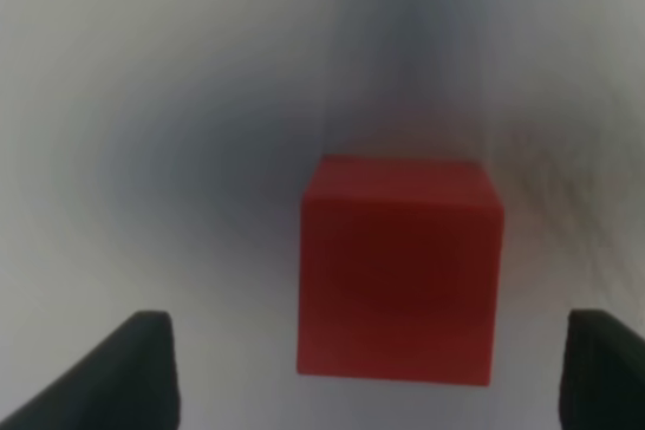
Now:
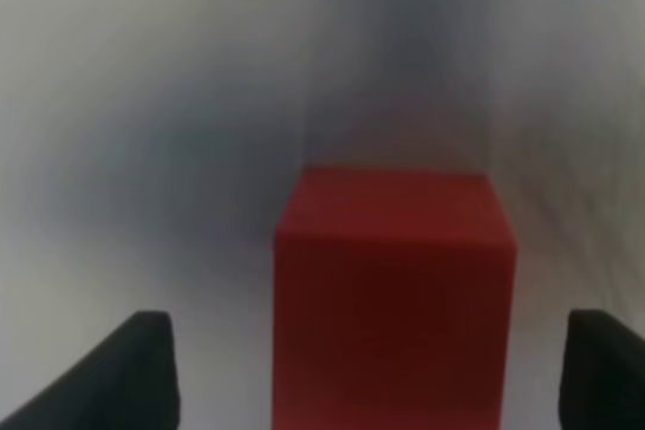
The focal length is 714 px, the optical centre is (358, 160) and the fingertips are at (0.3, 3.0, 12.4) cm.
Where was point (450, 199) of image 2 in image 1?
[449, 180]
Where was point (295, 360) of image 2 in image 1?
[318, 308]
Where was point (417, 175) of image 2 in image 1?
[421, 164]
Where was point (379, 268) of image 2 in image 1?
[390, 229]
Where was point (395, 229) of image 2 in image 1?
[403, 197]
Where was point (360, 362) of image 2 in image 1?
[373, 309]
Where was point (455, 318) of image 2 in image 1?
[452, 272]
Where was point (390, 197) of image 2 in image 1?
[398, 178]
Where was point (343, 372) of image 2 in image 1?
[358, 318]
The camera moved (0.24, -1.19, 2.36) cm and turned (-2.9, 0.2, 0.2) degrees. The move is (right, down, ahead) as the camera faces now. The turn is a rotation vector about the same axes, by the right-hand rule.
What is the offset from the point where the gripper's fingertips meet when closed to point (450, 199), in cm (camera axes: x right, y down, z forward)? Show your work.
In image 1: (449, 180)
Lens distortion: small
Corrected for the turn = (449, 180) rotated by (2.9, -0.2, -0.2) degrees = (446, 144)
Parallax in y = 144 - 199 = -55 px
Pixels from centre = 144 - 160 = -16 px
Depth = (focal length * move down - pixels from centre * move ahead) / parallax = (714 * (-1.19) - (-16) * 2.36) / (-55) = (-849.66 - (-37.76)) / (-55) = -811.9 / (-55) = 14.8 cm
Right of the camera = (x - centre x) * depth / focal length = (450 - 358) * 14.8 / 714 = 1.9 cm
Down from the camera = (y - centre y) * depth / focal length = (199 - 160) * 14.8 / 714 = 0.8 cm
Offset = (right, down, depth) - fingertips = (1.9, 0.8, 14.8) - (0.3, 3.0, 12.4) = (1.6, -2.2, 2.4) cm
Between the fingers? no
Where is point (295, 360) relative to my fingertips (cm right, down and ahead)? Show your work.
In image 1: (318, 308)
Lens distortion: small
Corrected for the turn = (318, 308) rotated by (2.9, -0.2, -0.2) degrees = (316, 271)
Parallax in y = 271 - 360 = -89 px
Pixels from centre = 271 - 160 = 111 px
Depth = (focal length * move down - pixels from centre * move ahead) / parallax = (714 * (-1.19) - 111 * 2.36) / (-89) = (-849.66 - 261.96) / (-89) = -1111.62 / (-89) = 12.5 cm
Right of the camera = (x - centre x) * depth / focal length = (295 - 358) * 12.5 / 714 = -1.1 cm
Down from the camera = (y - centre y) * depth / focal length = (360 - 160) * 12.5 / 714 = 3.5 cm
Offset = (right, down, depth) - fingertips = (-1.1, 3.5, 12.5) - (0.3, 3.0, 12.4) = (-1.4, 0.5, 0.1) cm
Between the fingers? yes
